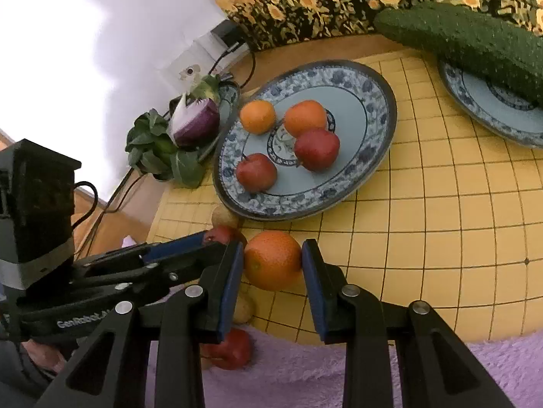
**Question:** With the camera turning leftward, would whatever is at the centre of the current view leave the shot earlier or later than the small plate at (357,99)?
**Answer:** later

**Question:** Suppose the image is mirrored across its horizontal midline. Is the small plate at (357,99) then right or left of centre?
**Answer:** right

